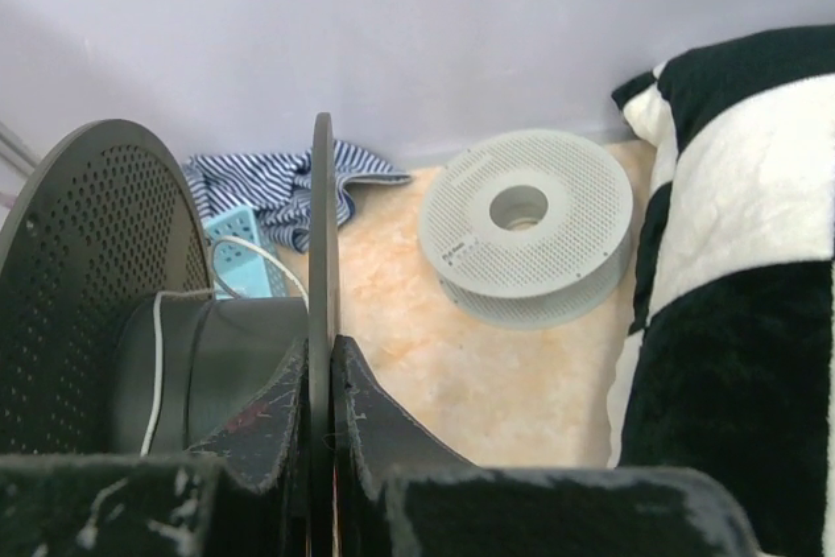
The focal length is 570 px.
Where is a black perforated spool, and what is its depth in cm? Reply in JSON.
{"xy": [99, 246], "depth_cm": 15.7}
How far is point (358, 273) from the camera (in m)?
0.665
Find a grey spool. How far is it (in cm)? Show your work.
Position in the image: (526, 207)
Edges: (420, 229), (628, 229)
Size in pixels = 628 - 420 = 208 px
Real size ≈ 19.0 cm
Distance = focal length · real size / size in pixels = 570 · 19.0 / 208 = 52.1 cm
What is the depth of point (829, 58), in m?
0.377
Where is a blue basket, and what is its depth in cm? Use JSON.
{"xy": [251, 276], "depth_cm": 72.0}
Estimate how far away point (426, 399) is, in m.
0.553
